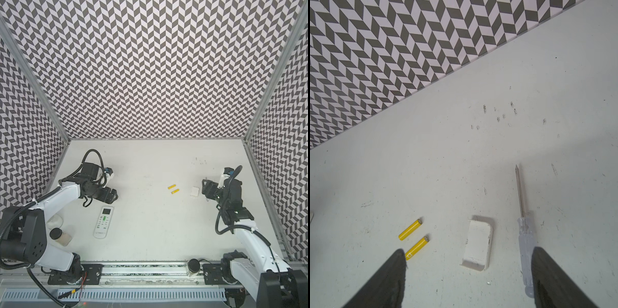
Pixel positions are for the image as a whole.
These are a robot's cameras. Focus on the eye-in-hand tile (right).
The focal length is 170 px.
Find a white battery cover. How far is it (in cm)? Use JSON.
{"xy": [478, 242], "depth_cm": 22.6}
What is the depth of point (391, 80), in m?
0.480
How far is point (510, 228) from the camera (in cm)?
21.7
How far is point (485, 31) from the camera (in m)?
0.394
